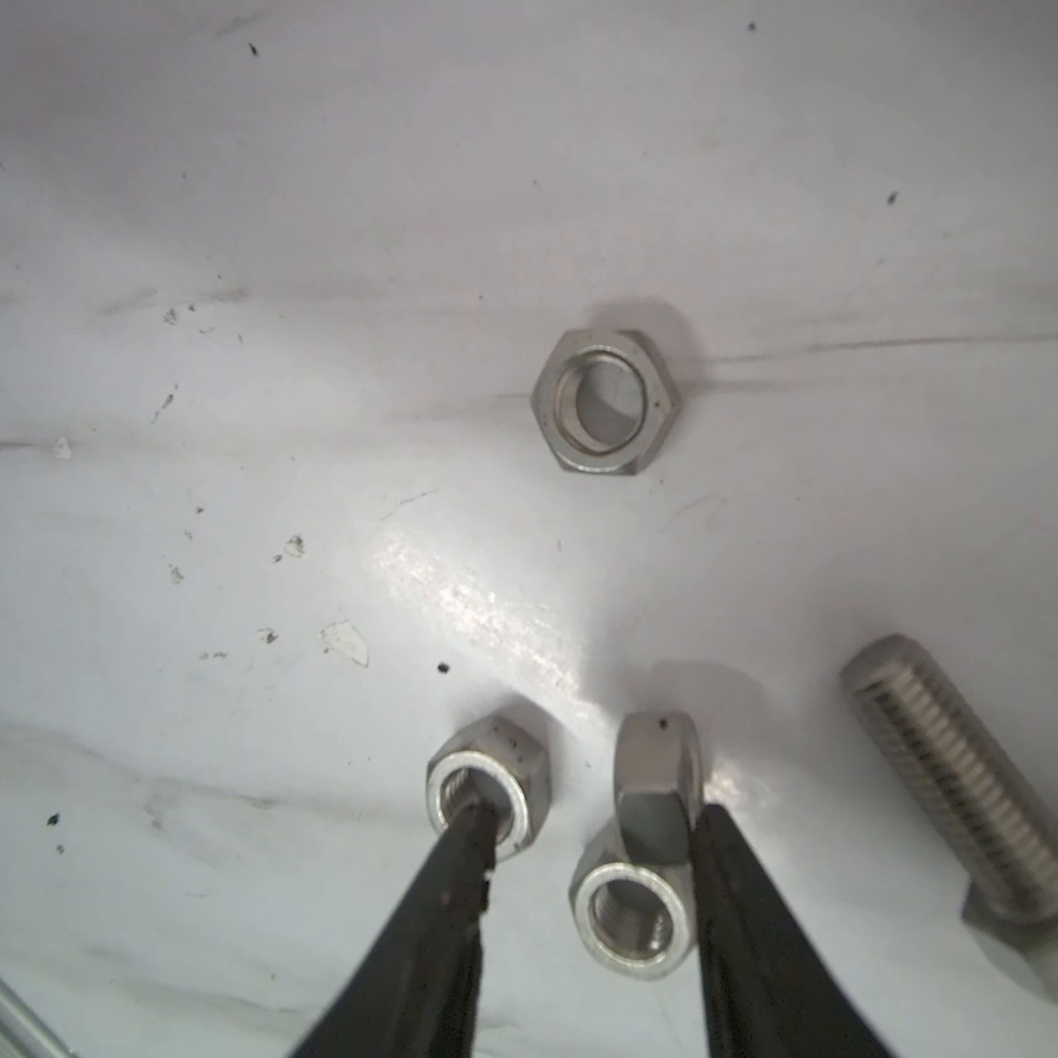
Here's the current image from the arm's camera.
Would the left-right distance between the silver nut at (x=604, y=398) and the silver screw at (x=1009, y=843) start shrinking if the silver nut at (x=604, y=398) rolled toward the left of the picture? no
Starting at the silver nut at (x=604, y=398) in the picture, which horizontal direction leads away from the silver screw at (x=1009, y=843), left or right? left
